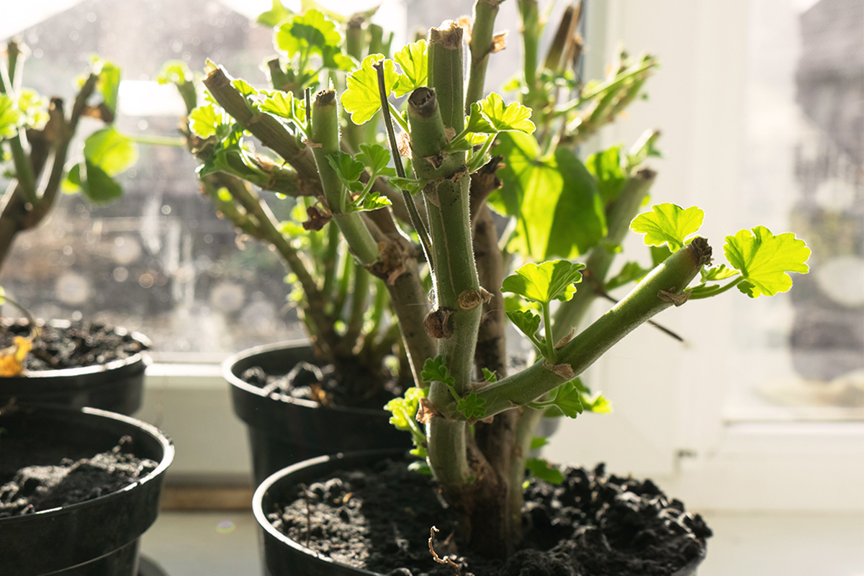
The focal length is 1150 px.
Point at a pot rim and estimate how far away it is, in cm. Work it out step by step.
Position in the image: (280, 398)
Edge pixels: (226, 358), (385, 412)
Span in pixels = √((385 − 226)² + (412 − 358)²) = 168 px
Real span ≈ 9.3 cm
Distance from the camera = focal length × real span ÷ span in pixels = 1150 × 9.3 ÷ 168 = 63.7 cm
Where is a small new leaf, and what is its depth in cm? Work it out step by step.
Position in the image: (544, 281)
Edge pixels: (501, 286), (582, 276)
Span in pixels = √((582 − 501)² + (286 − 276)²) = 82 px
Real span ≈ 2.8 cm
Distance from the camera = focal length × real span ÷ span in pixels = 1150 × 2.8 ÷ 82 = 39.3 cm
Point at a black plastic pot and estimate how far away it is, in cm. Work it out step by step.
Position in the image: (298, 416)
Edge pixels: (222, 373), (409, 447)
Span in pixels = √((409 − 222)² + (447 − 373)²) = 201 px
Real span ≈ 10.4 cm
Distance from the camera = focal length × real span ÷ span in pixels = 1150 × 10.4 ÷ 201 = 59.5 cm
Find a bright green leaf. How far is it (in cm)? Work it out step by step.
Position in the image: (547, 199)
Edge pixels: (502, 134), (583, 253)
Span in pixels = √((583 − 502)² + (253 − 134)²) = 144 px
Real span ≈ 6.4 cm
Distance from the camera = focal length × real span ÷ span in pixels = 1150 × 6.4 ÷ 144 = 51.1 cm
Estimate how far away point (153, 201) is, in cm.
77.5
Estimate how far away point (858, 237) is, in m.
0.759
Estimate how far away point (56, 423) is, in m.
0.575
